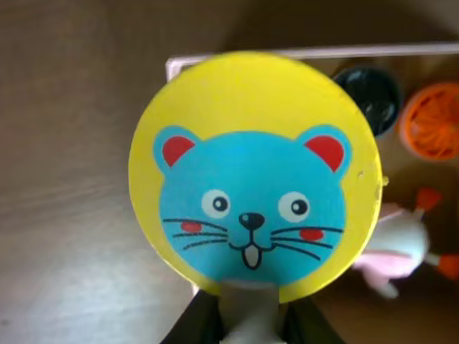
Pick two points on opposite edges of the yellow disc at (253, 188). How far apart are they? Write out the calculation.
Actual size: about 5.0 cm
Edges: (242, 281), (269, 55)
Apparent size = sqrt((269 - 242)^2 + (281 - 55)^2) = 228 px
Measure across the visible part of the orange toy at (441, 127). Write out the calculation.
Actual size: about 5.1 cm
Edges: (441, 84), (441, 160)
Apparent size = 160 - 84 = 76 px
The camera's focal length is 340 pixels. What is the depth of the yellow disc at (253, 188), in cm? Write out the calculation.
Depth = focal length * actual size / apparent size = 340 * 5.0 / 228 = 7.5 cm
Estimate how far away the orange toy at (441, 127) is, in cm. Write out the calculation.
Depth = focal length * actual size / apparent size = 340 * 5.1 / 76 = 22.8 cm
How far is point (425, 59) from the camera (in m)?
0.23
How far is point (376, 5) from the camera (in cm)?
22.2
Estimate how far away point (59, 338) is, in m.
0.34
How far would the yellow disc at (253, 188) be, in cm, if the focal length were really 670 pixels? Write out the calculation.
Depth = focal length * actual size / apparent size = 670 * 5.0 / 228 = 14.7 cm
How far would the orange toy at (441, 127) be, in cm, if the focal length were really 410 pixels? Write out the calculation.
Depth = focal length * actual size / apparent size = 410 * 5.1 / 76 = 27.5 cm
